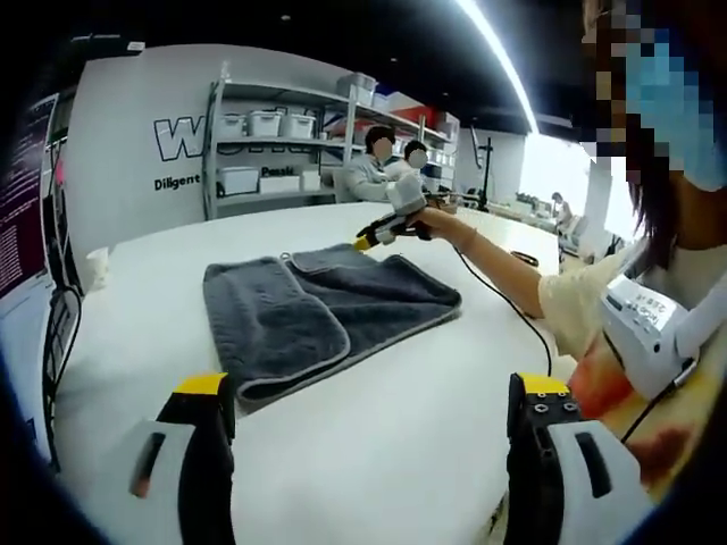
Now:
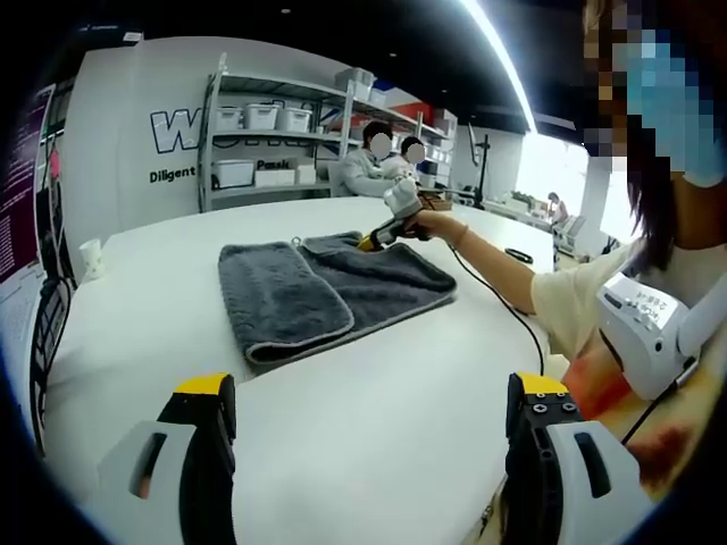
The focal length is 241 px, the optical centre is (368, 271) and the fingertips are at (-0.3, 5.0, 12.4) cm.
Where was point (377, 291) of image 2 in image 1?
[375, 307]
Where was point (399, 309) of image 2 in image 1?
[399, 328]
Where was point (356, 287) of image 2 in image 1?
[351, 306]
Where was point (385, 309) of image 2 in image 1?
[384, 329]
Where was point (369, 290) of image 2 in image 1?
[366, 307]
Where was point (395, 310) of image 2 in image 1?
[395, 329]
